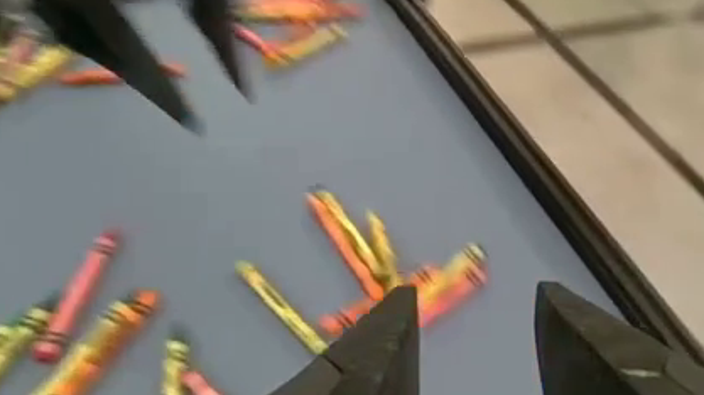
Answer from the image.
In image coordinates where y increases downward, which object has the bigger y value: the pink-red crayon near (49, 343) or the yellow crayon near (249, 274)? the pink-red crayon
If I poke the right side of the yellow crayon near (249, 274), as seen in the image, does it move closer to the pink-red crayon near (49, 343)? yes
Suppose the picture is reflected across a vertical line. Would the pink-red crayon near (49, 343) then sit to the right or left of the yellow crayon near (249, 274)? right
